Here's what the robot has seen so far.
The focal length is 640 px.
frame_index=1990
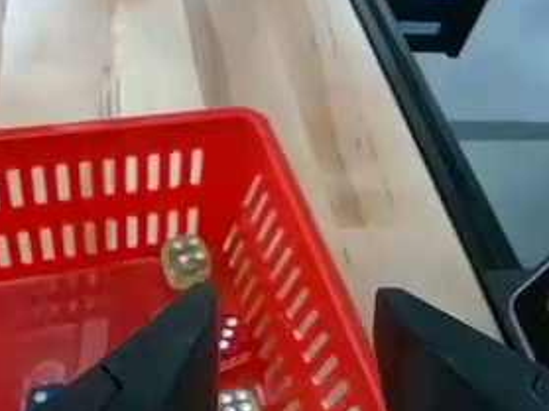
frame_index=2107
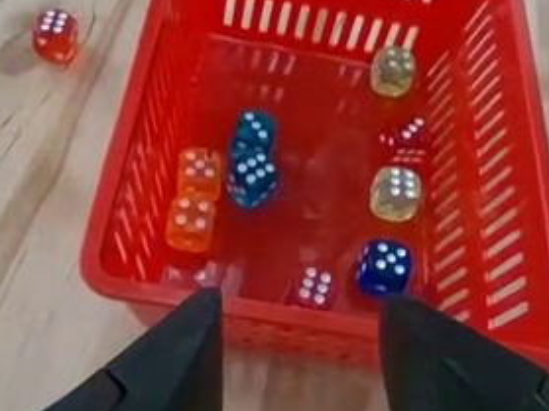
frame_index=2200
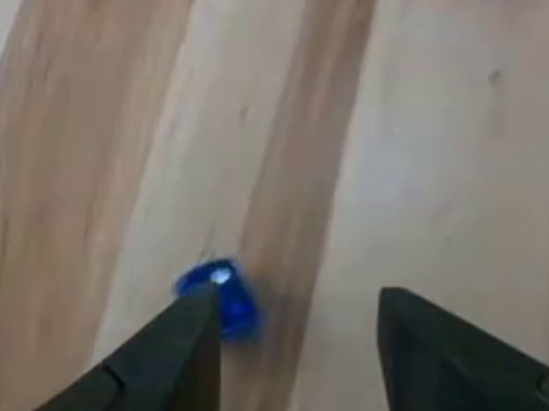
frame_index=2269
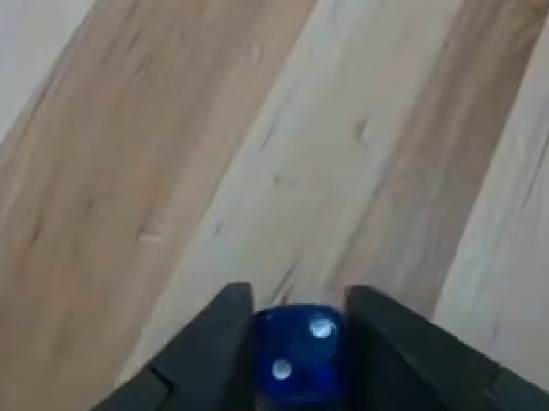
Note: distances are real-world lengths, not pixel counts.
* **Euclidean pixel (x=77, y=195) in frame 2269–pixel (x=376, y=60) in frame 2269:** 56 millimeters
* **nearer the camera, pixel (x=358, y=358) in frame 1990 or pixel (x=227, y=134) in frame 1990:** pixel (x=358, y=358) in frame 1990
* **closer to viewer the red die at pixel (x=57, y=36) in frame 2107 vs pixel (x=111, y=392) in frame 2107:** pixel (x=111, y=392) in frame 2107
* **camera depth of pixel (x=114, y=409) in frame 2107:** 65 millimeters
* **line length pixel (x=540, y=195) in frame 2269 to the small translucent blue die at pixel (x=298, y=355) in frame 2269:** 46 millimeters
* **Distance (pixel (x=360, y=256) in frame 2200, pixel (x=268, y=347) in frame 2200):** 28 millimeters
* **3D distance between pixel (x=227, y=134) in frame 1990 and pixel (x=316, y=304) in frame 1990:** 63 millimeters
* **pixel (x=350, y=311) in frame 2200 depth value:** 139 millimeters
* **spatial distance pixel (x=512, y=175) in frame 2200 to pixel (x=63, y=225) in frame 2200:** 103 millimeters
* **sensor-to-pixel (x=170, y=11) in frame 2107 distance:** 189 millimeters
